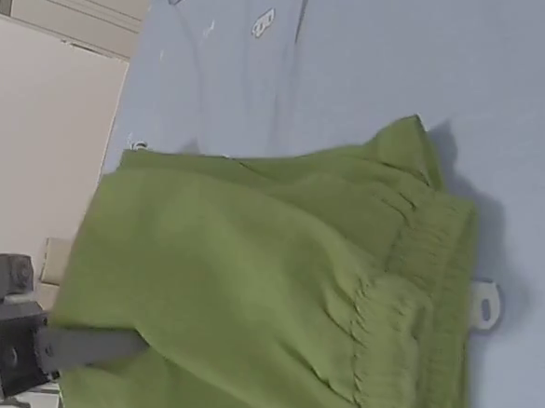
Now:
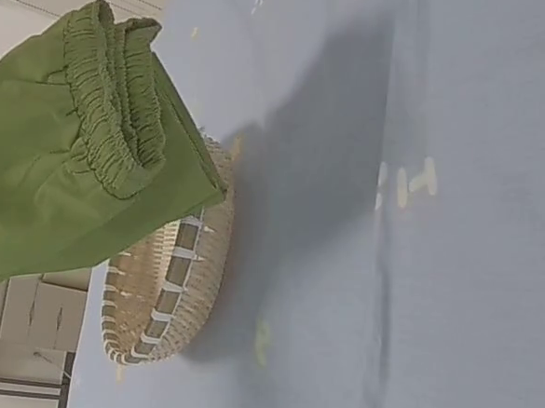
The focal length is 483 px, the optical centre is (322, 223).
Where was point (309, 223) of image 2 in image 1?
hidden
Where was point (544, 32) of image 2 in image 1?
[357, 82]
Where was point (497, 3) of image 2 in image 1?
[336, 57]
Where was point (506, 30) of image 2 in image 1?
[338, 79]
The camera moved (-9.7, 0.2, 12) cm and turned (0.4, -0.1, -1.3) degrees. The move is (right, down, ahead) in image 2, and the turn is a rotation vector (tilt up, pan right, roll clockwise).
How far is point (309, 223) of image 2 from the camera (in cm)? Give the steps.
Same point in image 1: hidden, so can't triangulate
Depth by eye ≈ 39.3 cm
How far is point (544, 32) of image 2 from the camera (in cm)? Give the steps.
Same point in image 1: (357, 82)
Lens distortion: too large to triangulate
Depth by eye ≈ 25.3 cm
